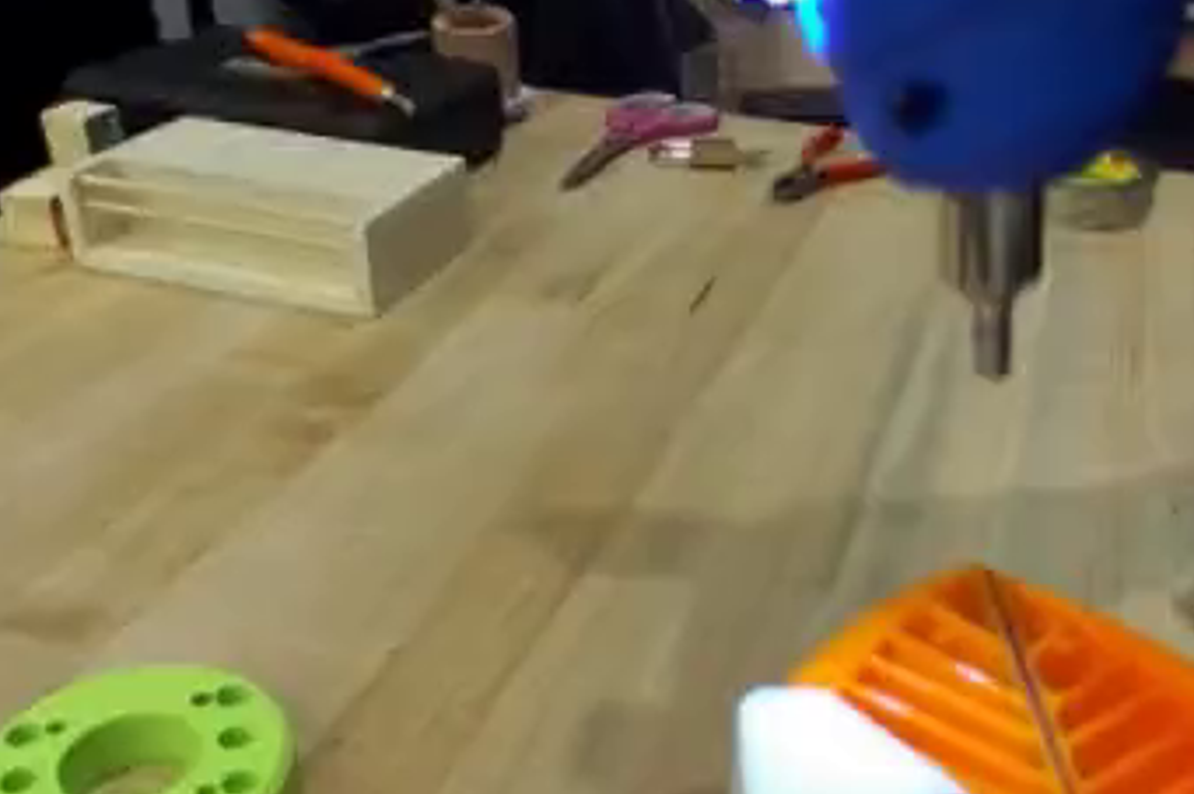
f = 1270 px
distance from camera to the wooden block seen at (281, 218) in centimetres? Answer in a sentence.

The camera is separated from the wooden block seen at (281, 218) by 65.0 centimeters.

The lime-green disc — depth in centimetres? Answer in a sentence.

The lime-green disc sits 37.1 centimeters from the camera.

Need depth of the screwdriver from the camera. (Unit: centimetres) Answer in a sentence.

The camera sees the screwdriver at a depth of 78.7 centimeters.

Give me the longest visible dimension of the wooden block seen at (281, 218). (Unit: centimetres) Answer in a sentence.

The actual length of the wooden block seen at (281, 218) is close to 21.0 centimeters.

